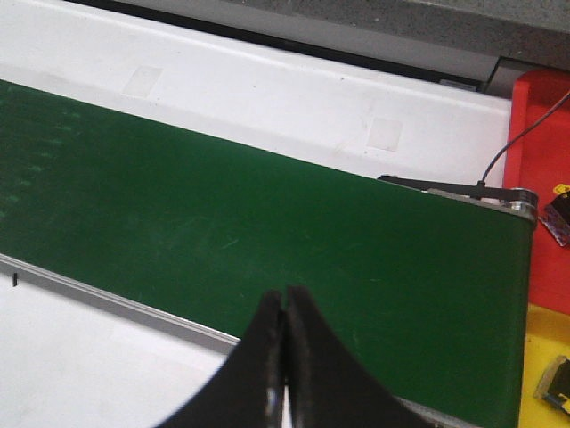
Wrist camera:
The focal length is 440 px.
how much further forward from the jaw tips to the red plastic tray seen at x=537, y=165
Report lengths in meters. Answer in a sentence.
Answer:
Only counting the approach direction, the red plastic tray is forward of the fingertip plane by 0.310 m.
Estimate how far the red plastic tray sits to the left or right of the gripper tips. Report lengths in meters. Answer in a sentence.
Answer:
The left-right offset of the red plastic tray with respect to the end effector is 0.237 m to the right.
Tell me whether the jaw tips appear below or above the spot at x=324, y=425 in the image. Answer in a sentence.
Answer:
In the image, the jaw tips are above the spot at x=324, y=425.
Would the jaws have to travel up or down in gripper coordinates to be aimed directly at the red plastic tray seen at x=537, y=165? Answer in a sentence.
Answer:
In gripper coordinates, pointing straight at the red plastic tray seen at x=537, y=165 requires the gripper to move down.
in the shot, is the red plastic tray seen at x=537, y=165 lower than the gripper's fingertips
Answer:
No.
